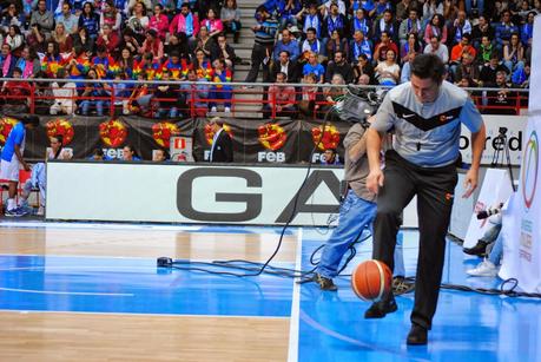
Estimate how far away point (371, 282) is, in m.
6.512
